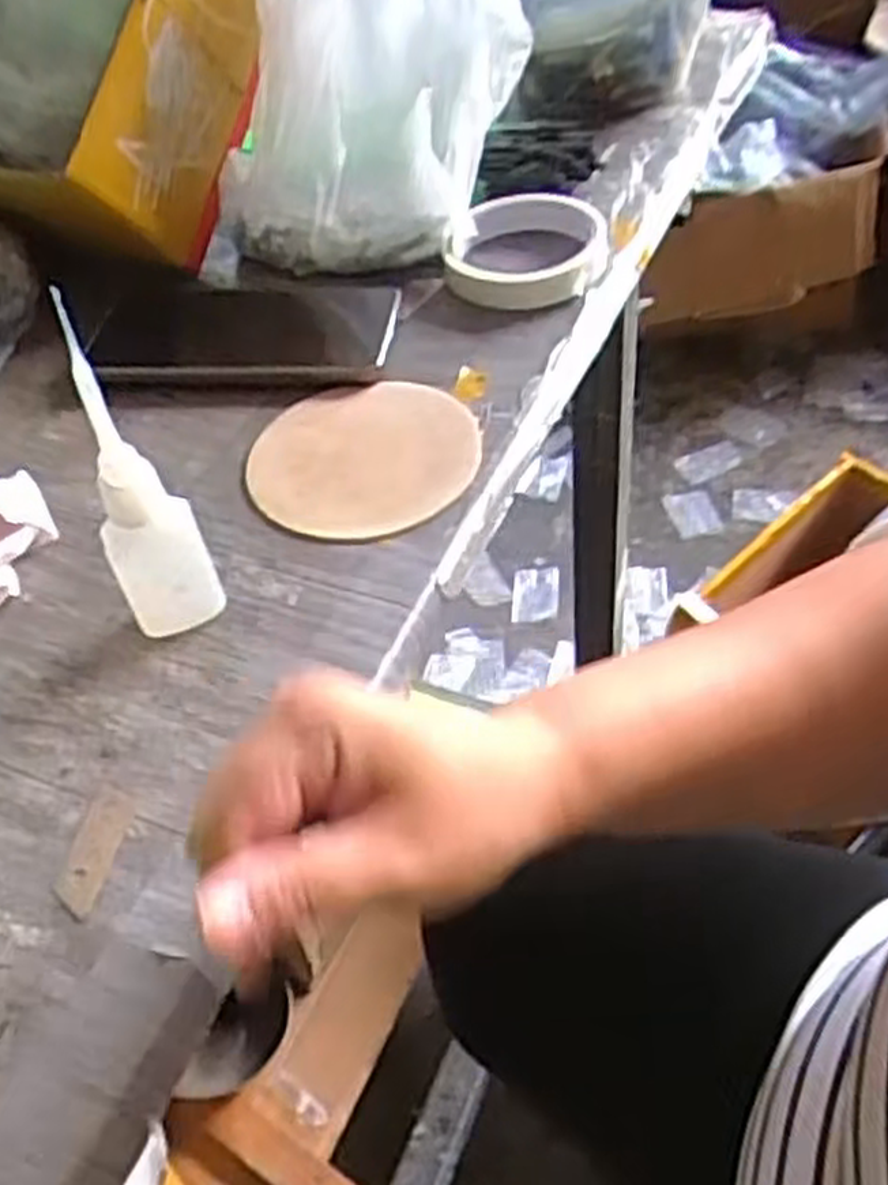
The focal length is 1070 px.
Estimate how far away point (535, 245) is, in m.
0.570
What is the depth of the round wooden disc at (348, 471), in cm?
50.0
